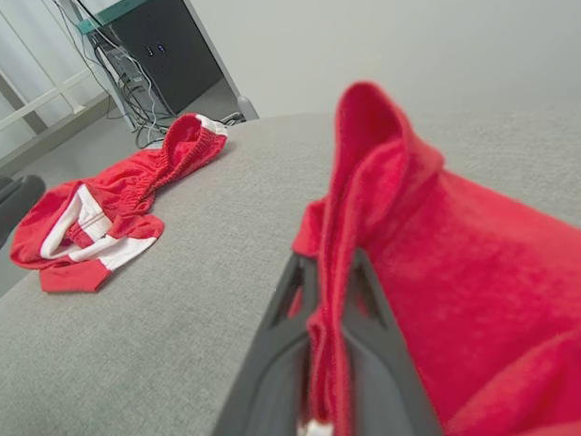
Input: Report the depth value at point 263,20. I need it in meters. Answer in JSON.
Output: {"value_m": 0.873}
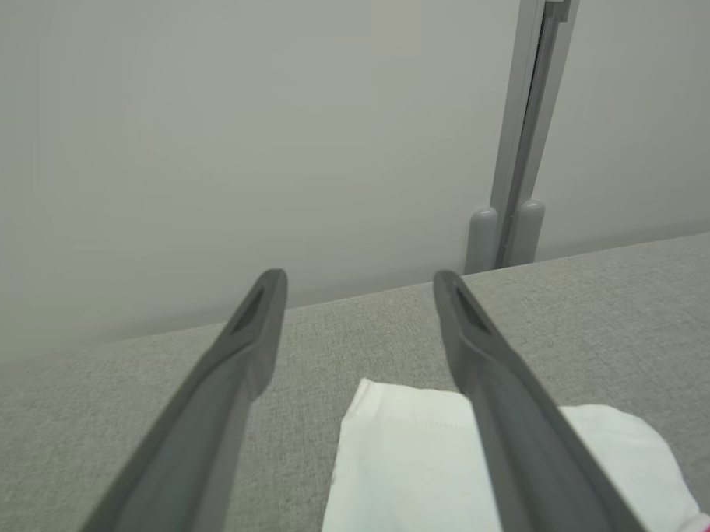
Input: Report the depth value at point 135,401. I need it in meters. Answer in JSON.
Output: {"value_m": 0.210}
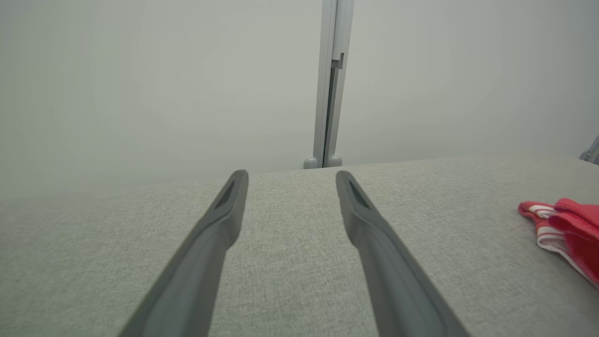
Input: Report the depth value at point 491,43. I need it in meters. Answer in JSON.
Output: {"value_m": 0.567}
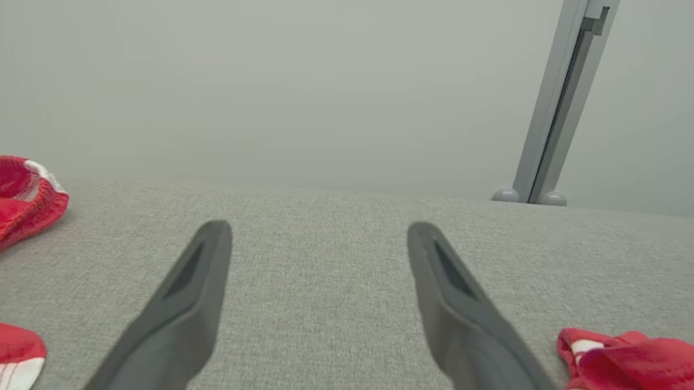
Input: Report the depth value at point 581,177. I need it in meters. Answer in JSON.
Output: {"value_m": 0.684}
